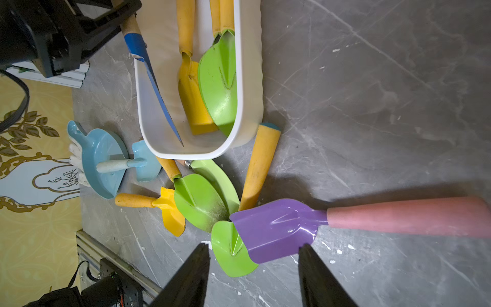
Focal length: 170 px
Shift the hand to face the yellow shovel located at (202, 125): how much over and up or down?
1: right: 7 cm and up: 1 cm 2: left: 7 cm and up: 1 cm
2
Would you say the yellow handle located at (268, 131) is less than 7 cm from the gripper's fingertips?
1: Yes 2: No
2
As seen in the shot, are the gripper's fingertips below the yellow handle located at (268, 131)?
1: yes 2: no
1
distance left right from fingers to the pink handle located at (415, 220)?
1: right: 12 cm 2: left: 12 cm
1
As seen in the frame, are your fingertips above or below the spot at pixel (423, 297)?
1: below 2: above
2
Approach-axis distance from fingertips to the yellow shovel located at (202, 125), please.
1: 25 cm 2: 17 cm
2
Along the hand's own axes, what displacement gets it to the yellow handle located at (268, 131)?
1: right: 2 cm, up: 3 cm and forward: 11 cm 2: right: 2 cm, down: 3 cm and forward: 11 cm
1
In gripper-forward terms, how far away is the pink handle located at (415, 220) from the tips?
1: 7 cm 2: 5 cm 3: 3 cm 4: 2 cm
3
